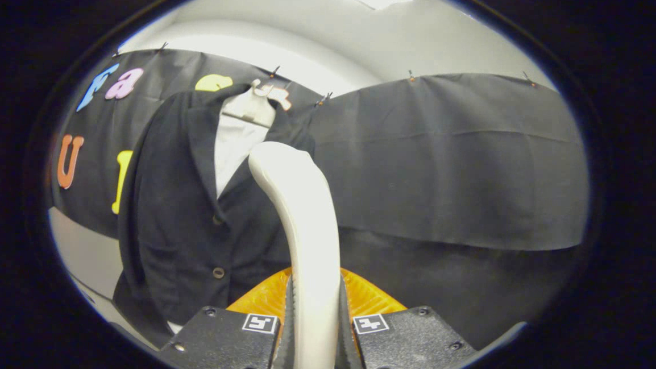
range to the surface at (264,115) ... 39.1 centimetres.
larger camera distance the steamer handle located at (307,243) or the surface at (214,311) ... The steamer handle located at (307,243).
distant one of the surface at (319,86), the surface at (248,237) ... The surface at (319,86).
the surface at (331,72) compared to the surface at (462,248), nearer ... The surface at (462,248).
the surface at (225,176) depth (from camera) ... 30.9 centimetres.
